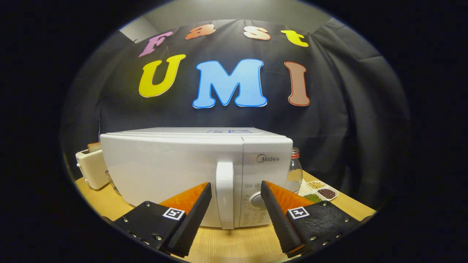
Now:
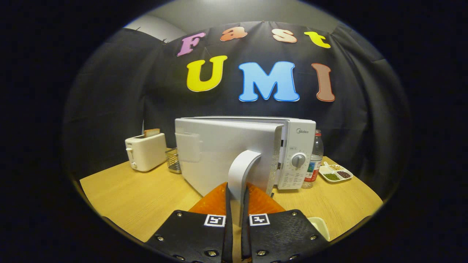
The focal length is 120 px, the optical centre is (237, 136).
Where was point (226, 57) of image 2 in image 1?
[184, 56]
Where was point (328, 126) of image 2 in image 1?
[302, 134]
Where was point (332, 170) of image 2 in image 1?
[311, 189]
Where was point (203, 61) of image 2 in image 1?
[160, 61]
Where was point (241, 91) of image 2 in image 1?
[195, 95]
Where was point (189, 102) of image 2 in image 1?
[140, 109]
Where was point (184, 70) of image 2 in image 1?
[139, 72]
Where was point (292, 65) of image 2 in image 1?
[261, 63]
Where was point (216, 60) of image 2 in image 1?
[173, 59]
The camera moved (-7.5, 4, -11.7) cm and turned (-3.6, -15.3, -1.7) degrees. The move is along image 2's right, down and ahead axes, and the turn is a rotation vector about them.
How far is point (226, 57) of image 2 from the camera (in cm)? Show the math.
Match in image 1: (184, 56)
Lens distortion: too large to triangulate
Depth by eye ≈ 62.9 cm
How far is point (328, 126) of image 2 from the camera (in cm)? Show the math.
Match in image 1: (302, 134)
Lens distortion: too large to triangulate
Depth by eye ≈ 55.4 cm
